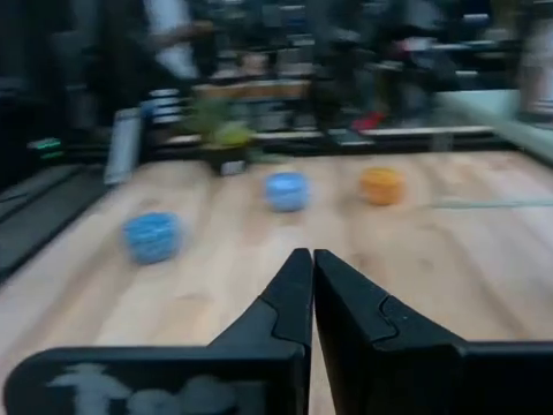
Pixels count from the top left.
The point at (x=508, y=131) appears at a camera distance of 0.31 m.
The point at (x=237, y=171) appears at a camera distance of 0.66 m.
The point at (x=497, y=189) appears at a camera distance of 0.55 m.
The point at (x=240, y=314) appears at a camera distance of 0.34 m.
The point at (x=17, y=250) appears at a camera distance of 0.46 m.
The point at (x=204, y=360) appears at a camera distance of 0.03 m.
